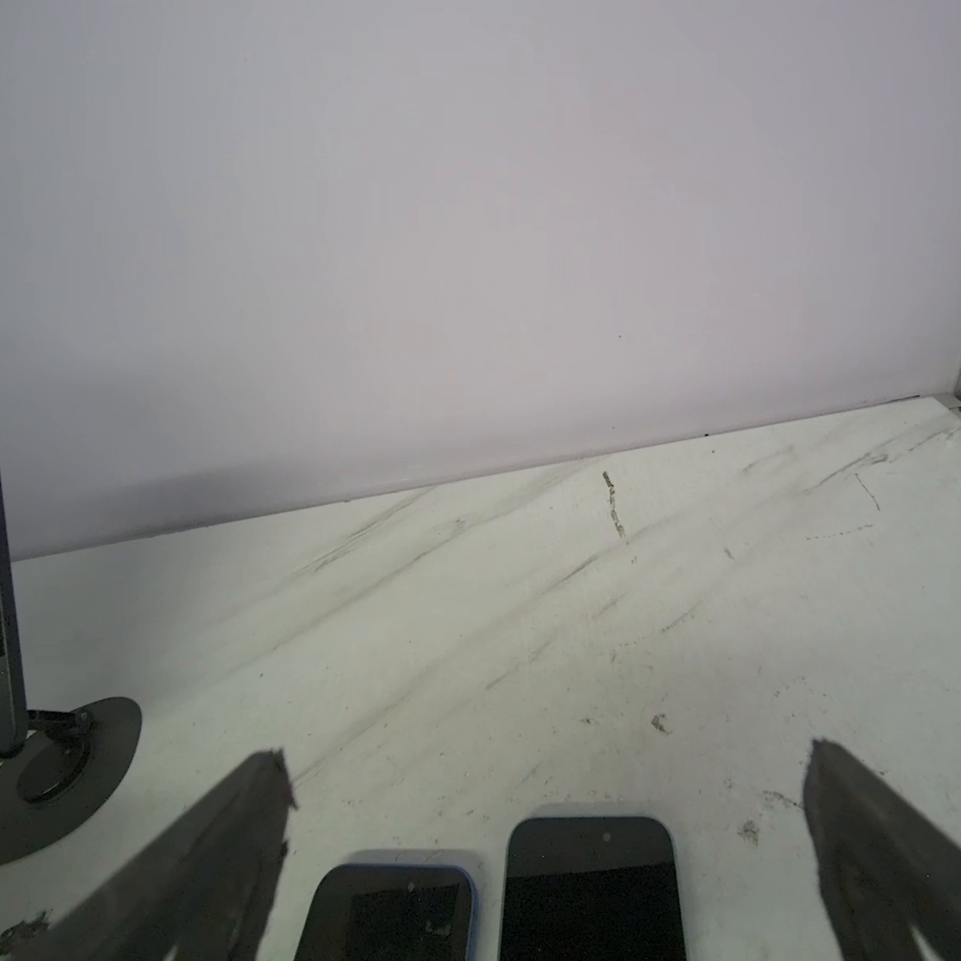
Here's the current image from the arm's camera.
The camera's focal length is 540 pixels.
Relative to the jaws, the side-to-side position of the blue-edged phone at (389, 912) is 59 millimetres left.
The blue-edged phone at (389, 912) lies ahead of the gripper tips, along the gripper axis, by 58 millimetres.
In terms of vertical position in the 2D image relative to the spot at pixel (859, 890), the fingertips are further up.
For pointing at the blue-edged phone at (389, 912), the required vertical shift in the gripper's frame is down.
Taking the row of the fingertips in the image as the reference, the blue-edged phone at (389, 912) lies below it.
